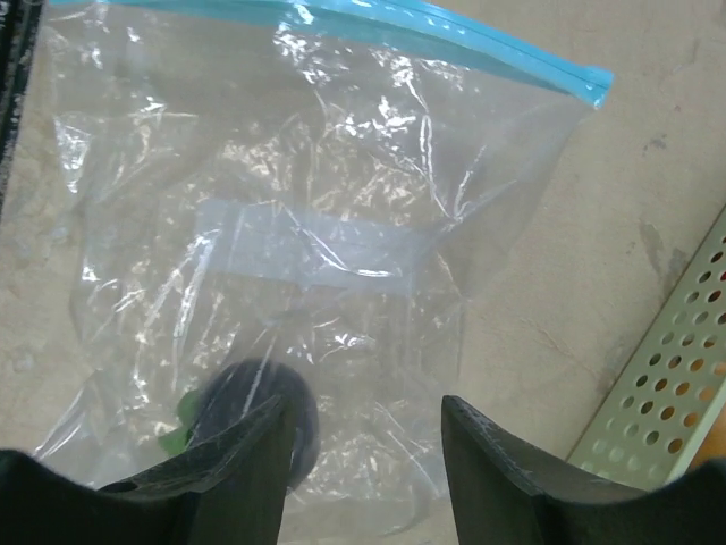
- How far are you from the pale green basket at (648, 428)? Measure from the fingertips. Measure in mm.
- Distance is 181mm.
